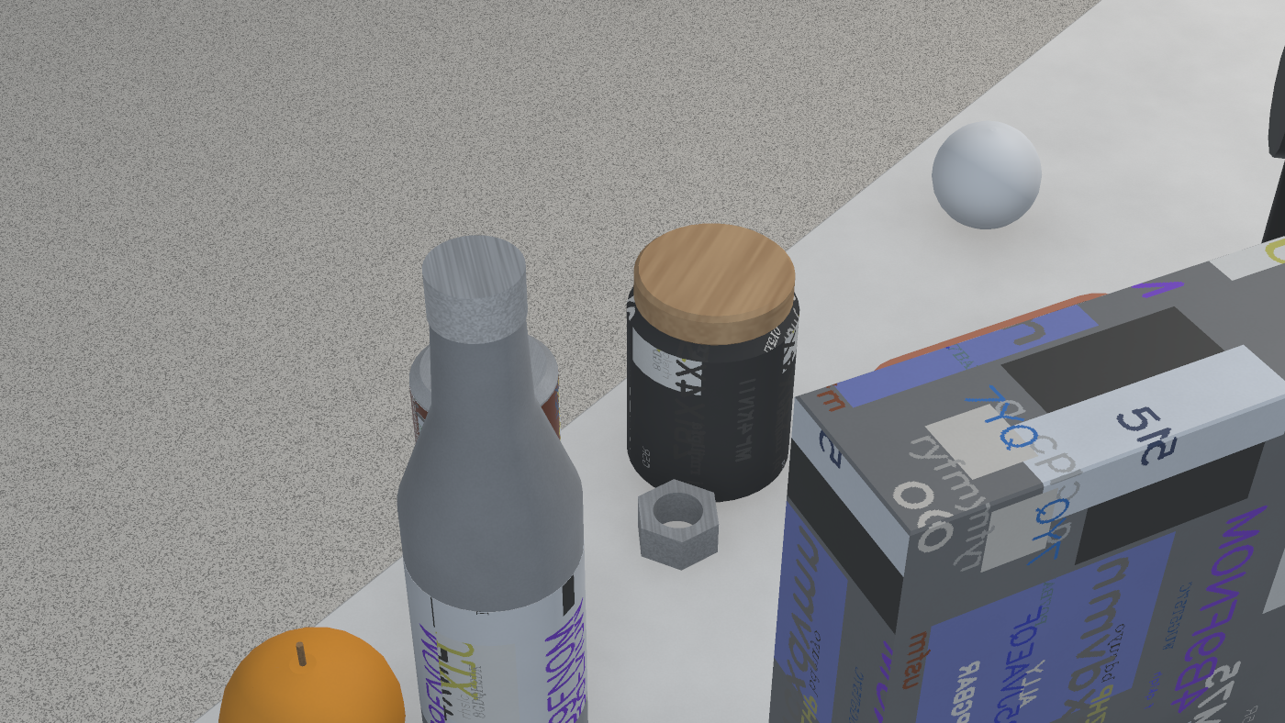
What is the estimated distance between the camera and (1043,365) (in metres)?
0.504

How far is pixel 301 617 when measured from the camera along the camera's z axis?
59.91 inches

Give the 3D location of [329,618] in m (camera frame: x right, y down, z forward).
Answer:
(-0.126, 0.103, 0.723)

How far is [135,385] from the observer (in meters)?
1.747

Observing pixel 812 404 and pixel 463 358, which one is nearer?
pixel 812 404

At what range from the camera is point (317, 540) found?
1590mm

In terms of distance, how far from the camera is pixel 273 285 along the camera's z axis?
73.51 inches

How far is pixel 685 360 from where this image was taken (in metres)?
0.717

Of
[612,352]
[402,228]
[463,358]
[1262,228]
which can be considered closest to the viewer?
[463,358]

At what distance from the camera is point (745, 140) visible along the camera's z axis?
2077 mm

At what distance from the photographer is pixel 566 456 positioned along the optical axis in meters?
0.577

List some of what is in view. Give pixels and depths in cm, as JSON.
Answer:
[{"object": "bottle", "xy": [491, 510], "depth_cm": 55.3}, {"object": "jar", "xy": [711, 360], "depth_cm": 71.5}]

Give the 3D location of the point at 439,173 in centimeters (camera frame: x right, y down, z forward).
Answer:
(-22.9, -21.1, 202.3)

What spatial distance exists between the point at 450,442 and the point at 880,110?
5.406 ft

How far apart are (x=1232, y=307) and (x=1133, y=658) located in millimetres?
110

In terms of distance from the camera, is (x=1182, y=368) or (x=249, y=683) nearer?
(x=1182, y=368)

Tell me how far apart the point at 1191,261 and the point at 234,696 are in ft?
1.738

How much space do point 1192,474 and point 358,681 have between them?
294 millimetres
